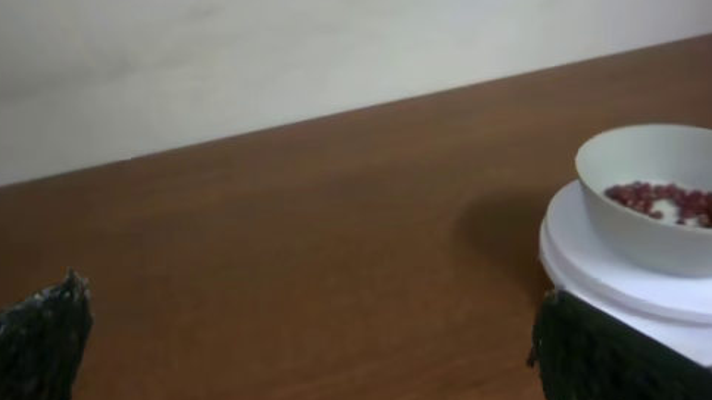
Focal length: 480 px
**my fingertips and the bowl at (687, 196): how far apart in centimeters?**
approximately 35.5 cm

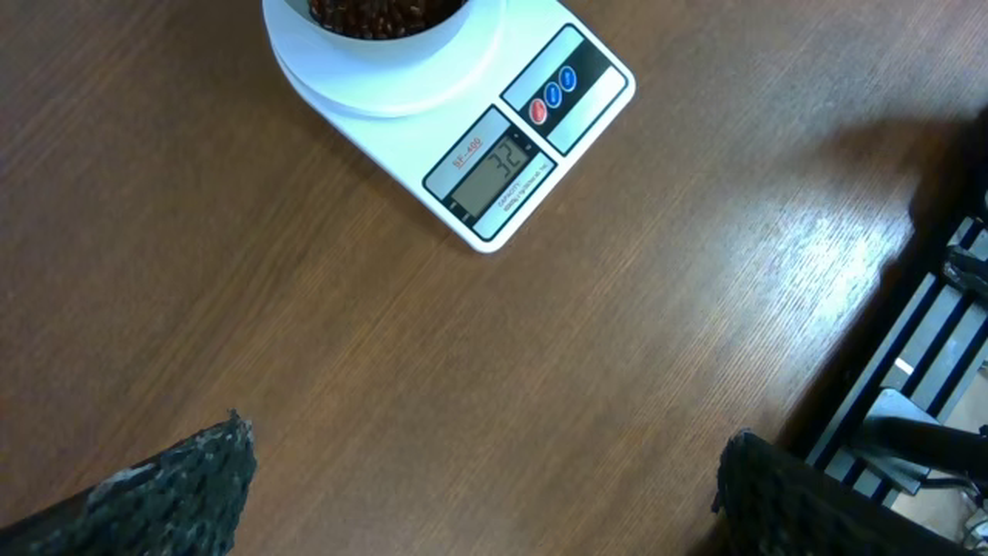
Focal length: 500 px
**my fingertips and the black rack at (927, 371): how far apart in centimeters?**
approximately 34.9 cm

